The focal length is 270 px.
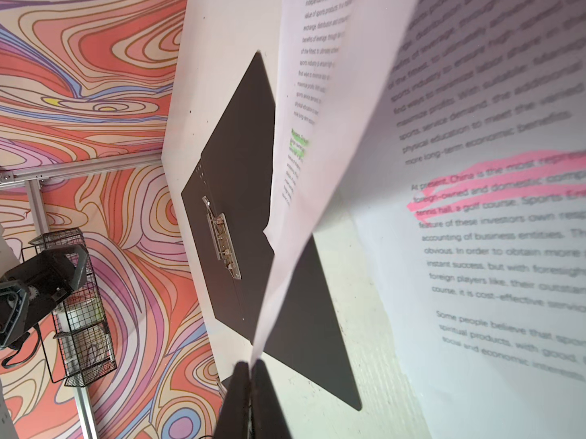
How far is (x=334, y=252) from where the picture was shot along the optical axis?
0.720 feet

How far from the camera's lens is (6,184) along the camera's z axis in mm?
624

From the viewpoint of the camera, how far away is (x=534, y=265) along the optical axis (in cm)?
12.2

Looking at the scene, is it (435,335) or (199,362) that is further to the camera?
(199,362)

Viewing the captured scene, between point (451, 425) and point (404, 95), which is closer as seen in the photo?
point (404, 95)

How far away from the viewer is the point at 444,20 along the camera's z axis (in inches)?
5.00

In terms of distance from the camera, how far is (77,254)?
0.30 m

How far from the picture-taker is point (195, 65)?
1.246ft

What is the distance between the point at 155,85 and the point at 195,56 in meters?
0.24

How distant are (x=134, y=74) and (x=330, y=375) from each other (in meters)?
0.59

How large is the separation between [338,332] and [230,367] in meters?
0.50

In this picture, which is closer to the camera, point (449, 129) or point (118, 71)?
point (449, 129)

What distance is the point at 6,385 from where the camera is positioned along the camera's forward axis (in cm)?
58.0

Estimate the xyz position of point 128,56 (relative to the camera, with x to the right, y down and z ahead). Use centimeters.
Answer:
(-30.2, -28.0, 45.2)

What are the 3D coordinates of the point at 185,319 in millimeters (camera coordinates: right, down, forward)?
(-357, 307, 837)

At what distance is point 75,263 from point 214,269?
25.4cm

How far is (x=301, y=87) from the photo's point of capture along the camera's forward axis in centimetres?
20.6

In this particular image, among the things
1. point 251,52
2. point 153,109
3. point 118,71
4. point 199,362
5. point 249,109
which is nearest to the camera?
point 251,52

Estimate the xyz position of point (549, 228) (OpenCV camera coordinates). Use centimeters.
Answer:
(9.1, 0.3, 11.6)

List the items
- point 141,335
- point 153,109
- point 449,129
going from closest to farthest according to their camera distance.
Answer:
point 449,129
point 153,109
point 141,335

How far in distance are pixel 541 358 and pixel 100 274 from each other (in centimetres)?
91.9

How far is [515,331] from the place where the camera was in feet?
0.44

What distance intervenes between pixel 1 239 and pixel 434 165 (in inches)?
17.85
